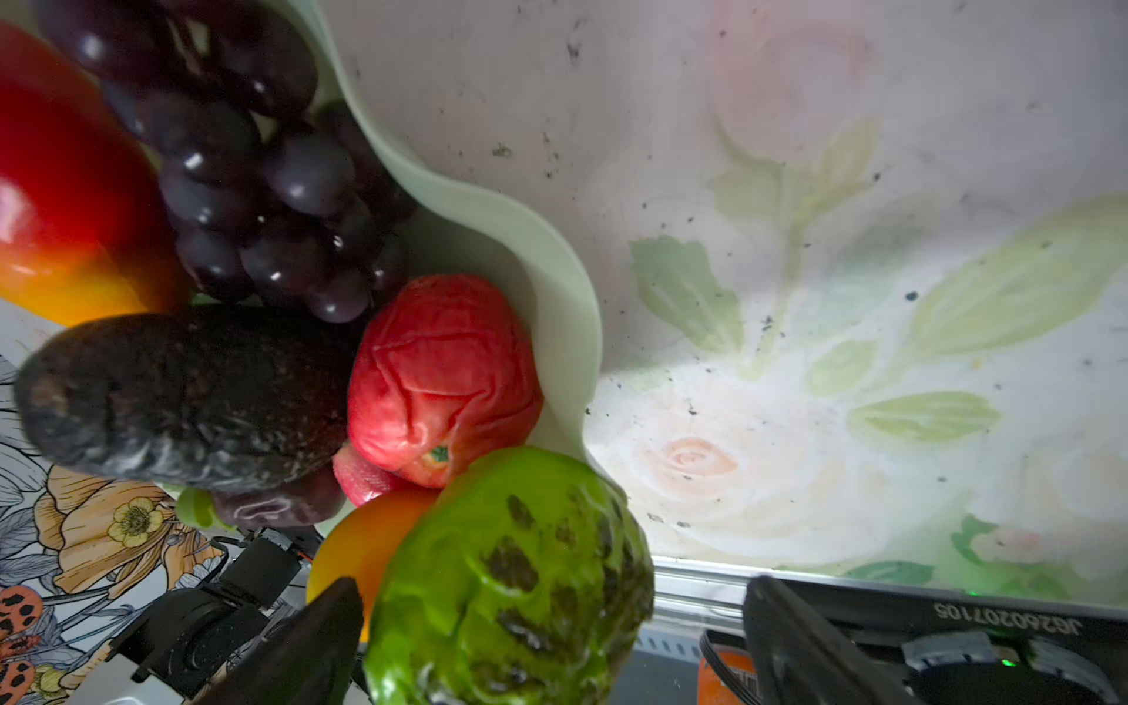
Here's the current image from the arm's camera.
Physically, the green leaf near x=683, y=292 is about 4.9 cm in length.
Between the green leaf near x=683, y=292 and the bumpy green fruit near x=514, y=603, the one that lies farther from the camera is the green leaf.
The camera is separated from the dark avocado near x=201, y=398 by 9.9 cm.
